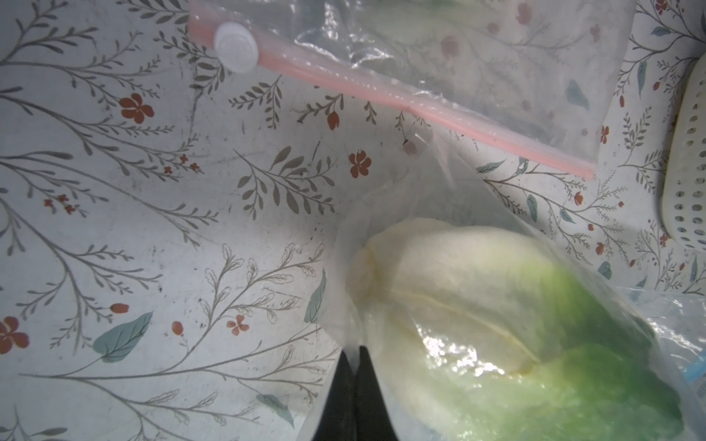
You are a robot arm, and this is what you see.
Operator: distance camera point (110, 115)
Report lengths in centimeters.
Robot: 13.0 cm
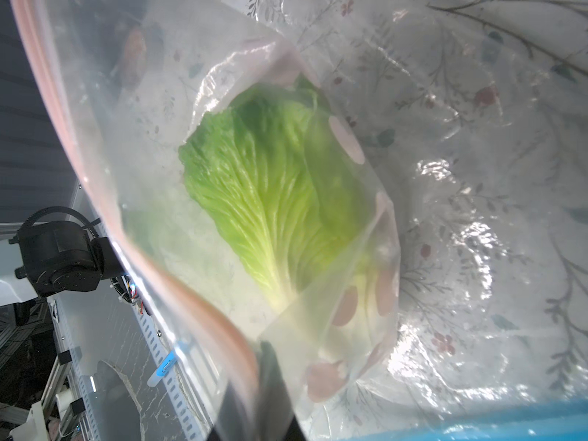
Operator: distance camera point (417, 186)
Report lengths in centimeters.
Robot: 20.1 cm
